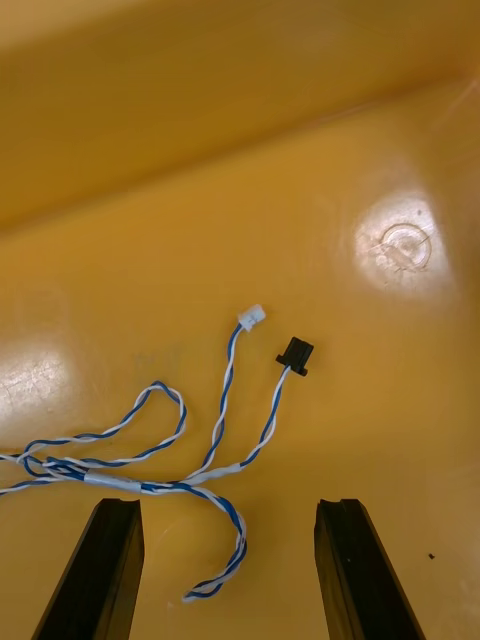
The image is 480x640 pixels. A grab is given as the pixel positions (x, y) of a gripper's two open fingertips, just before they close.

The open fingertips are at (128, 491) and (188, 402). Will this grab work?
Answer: No

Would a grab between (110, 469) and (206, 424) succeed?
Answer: No

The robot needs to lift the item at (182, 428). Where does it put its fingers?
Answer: [[117, 395], [210, 489]]

